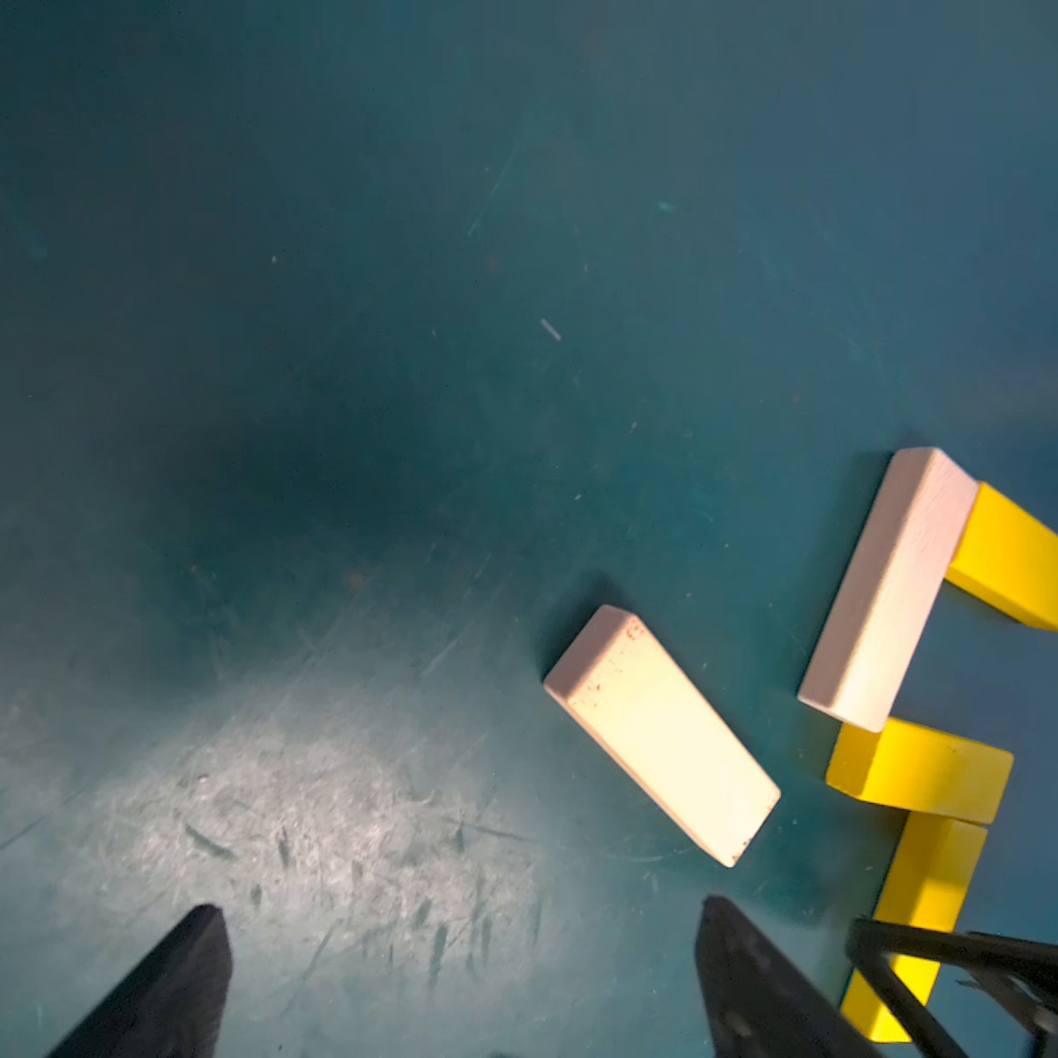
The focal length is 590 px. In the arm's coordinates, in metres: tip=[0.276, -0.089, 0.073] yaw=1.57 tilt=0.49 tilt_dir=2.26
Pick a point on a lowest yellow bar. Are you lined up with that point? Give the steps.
Lowest yellow bar: at (931, 874)
Spot straight below the gripper: (378, 718)
Error right in the image: about 0.214 m
Error up in the image: about -0.094 m
Image right, in the arm's axes = (cos(yaw), sin(yaw)) = (cos(1.57), sin(1.57)) = (0.001, 1.000)
Image up, in the arm's axes = (-sin(yaw), cos(yaw)) = (-1.000, 0.001)
Move = error right * image right + error up * image up = 0.214 * (0.001, 1.000) + (-0.094) * (-1.000, 0.001) = (0.094, 0.214) m
Target = tip + move = (0.276, -0.089) + (0.094, 0.214) = (0.370, 0.125) m
Distance to move = sqrt(0.094^2 + 0.214^2) = 0.234 m
Lined up (within 0.02 m)? 0.234 >= 0.02, so no
